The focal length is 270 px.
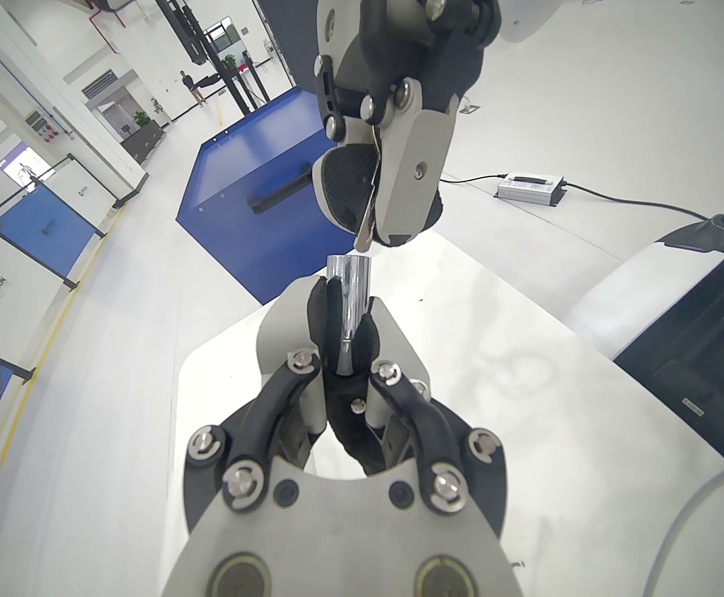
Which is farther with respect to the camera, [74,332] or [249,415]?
[74,332]

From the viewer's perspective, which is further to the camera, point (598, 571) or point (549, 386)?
point (549, 386)

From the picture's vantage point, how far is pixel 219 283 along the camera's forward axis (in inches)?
75.15

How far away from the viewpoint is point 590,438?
25.1 centimetres

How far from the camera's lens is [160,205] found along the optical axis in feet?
12.740

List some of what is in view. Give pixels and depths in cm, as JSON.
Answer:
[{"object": "chrome cylinder", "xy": [348, 293], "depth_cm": 10.9}, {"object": "blue cabinet", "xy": [249, 210], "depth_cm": 52.5}]

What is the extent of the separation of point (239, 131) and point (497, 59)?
3136mm

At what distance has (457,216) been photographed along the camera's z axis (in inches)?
55.78

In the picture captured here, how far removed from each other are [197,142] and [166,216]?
105.50 inches

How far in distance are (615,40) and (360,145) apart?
3.690 metres

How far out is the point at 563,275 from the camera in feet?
3.266

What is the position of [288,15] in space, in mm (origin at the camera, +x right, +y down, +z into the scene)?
(-599, -2991, 2602)

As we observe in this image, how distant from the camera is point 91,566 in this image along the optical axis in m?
0.993

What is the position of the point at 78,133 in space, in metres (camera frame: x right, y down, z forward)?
(-4.456, -2.824, 4.074)

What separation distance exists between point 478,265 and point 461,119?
7.237 ft

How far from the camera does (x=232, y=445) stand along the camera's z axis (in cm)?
6.6

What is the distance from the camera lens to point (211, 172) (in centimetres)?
64.2

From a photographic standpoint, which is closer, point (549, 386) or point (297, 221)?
point (549, 386)
